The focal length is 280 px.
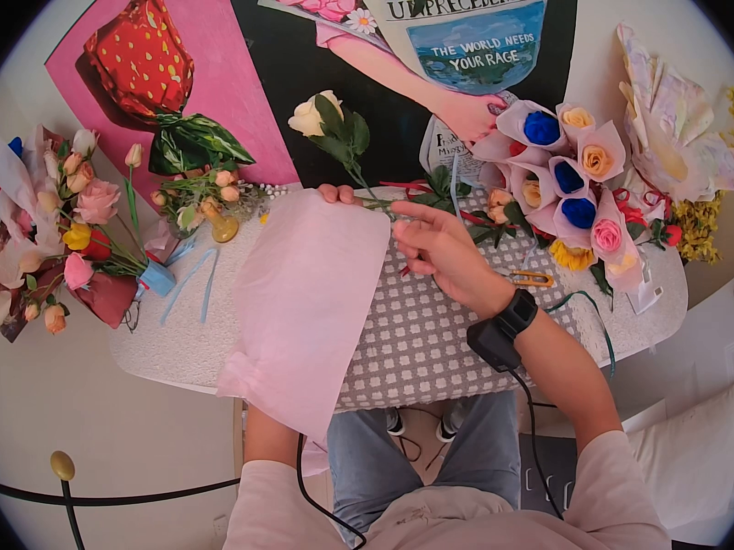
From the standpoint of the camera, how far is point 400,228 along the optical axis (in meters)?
0.319

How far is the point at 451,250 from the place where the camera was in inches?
11.09

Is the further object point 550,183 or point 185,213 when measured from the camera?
point 185,213

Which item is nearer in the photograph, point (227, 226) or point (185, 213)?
point (185, 213)

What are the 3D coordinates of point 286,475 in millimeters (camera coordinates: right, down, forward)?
(-88, 214, 237)

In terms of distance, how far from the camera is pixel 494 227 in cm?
41.0

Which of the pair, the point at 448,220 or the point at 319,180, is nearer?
the point at 448,220

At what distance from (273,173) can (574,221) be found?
0.544 m

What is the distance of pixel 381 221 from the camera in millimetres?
346

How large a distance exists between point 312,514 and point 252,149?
1.836 feet

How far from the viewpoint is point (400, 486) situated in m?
0.496

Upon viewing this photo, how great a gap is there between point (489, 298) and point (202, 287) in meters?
0.458

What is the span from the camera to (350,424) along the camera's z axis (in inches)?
22.54

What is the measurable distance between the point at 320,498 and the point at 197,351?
3.030 feet

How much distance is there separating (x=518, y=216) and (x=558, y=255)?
9.0cm

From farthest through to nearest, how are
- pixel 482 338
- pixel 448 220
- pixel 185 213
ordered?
pixel 185 213 → pixel 448 220 → pixel 482 338

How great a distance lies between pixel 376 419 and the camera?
60.3cm

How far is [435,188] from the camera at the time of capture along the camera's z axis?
0.436 metres

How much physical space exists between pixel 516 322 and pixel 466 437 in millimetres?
419

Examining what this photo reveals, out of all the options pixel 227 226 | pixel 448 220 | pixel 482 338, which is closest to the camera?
pixel 482 338

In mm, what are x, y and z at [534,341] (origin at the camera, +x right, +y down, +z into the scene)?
(194, 75, 278)

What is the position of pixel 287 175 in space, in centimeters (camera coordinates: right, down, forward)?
(-15.7, -19.8, 52.1)

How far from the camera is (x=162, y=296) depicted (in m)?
0.456
